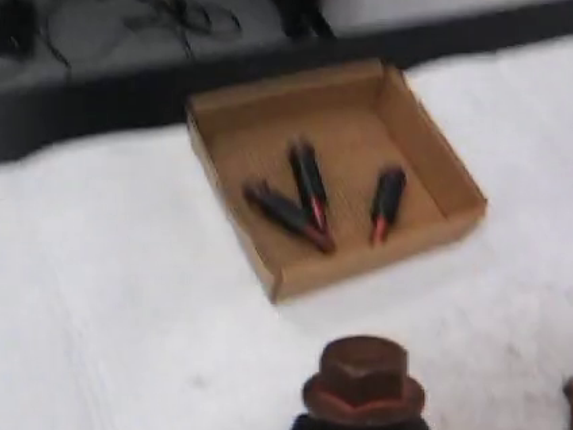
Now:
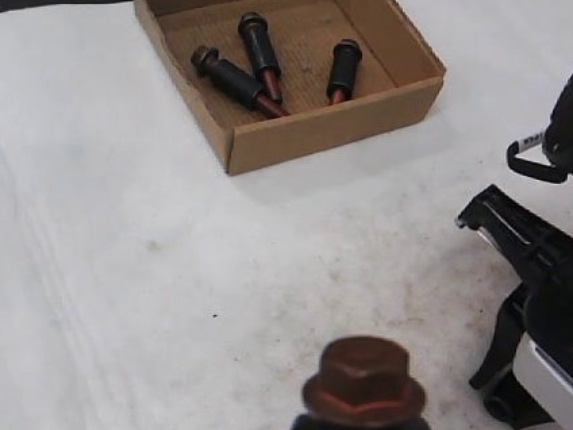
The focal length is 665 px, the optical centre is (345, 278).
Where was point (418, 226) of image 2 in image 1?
[457, 356]
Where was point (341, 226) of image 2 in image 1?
hidden
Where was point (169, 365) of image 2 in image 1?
out of view
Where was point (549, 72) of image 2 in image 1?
out of view
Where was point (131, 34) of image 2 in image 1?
[186, 160]
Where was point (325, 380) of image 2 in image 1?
on the gripper
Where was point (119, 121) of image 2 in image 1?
[172, 250]
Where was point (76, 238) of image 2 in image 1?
[127, 375]
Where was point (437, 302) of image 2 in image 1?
out of view
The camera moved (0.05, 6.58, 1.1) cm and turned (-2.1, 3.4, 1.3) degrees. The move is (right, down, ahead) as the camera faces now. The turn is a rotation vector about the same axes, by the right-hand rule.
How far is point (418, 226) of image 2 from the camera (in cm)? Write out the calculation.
Match in image 1: (457, 356)
Lens distortion: small
With the camera's turn undone = (457, 356) rotated by (2.1, -3.4, -1.3) degrees = (418, 329)
Disparity in y = 329 - 226 = 103 px
Pixels from centre = 329 - 278 = 51 px
Depth = (focal length * move down - pixels from centre * move ahead) / disparity = (665 * 6.58 - 51 * 1.1) / 103 = (4375.7 - 56.1) / 103 = 4319.6 / 103 = 41.9 cm
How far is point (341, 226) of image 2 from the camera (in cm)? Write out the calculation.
Match in image 1: hidden, so can't triangulate
Depth by eye ~ 40.7 cm
